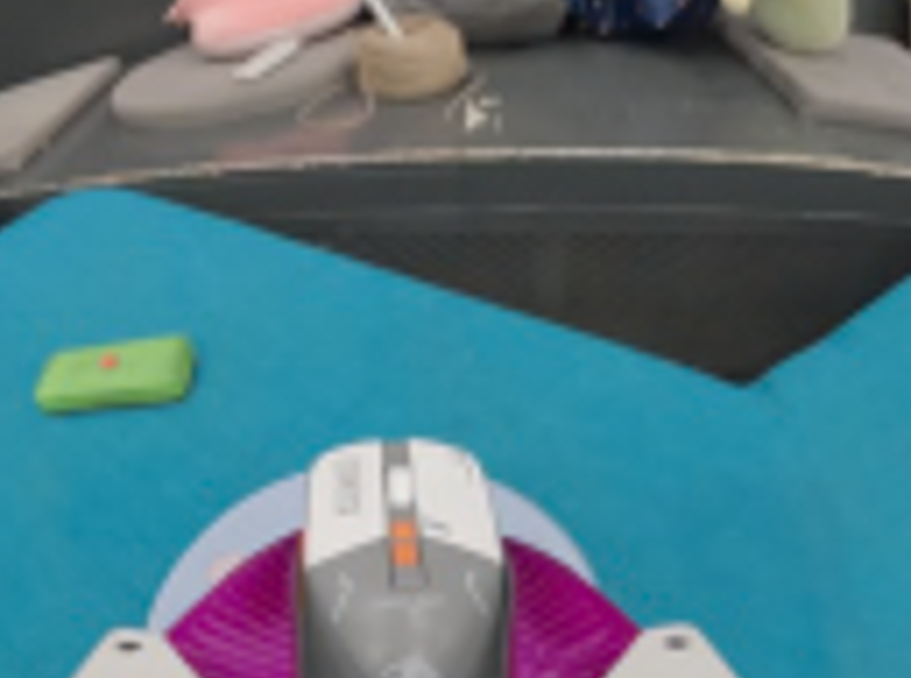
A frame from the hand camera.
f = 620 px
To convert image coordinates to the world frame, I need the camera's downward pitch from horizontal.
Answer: 41 deg.
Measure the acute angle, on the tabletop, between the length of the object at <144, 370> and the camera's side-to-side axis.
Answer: 9 deg.
